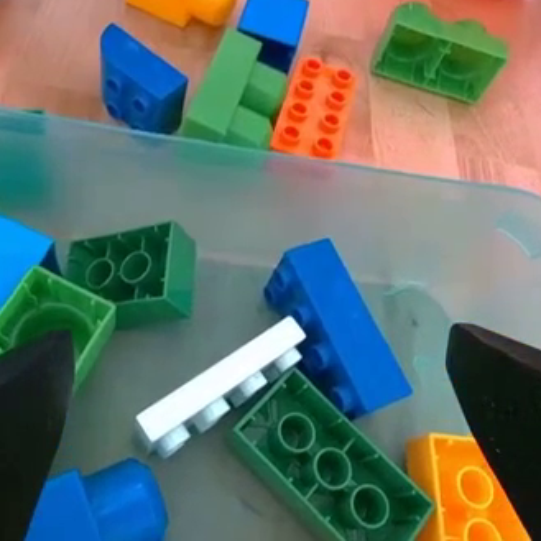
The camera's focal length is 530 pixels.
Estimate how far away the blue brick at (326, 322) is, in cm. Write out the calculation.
True size ≈ 6.2 cm
Edges: (288, 252), (374, 409)
Apparent size = √((374 − 288)² + (409 − 252)²) = 179 px
Distance from the camera = focal length × true size ÷ apparent size = 530 × 6.2 ÷ 179 = 18.4 cm
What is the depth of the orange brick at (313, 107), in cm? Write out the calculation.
True size ≈ 3.1 cm
Edges: (285, 100), (347, 117)
Apparent size = √((347 − 285)² + (117 − 100)²) = 64 px
Distance from the camera = focal length × true size ÷ apparent size = 530 × 3.1 ÷ 64 = 25.7 cm
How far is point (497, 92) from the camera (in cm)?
31.2
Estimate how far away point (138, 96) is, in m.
0.235
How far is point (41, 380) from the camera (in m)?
0.091
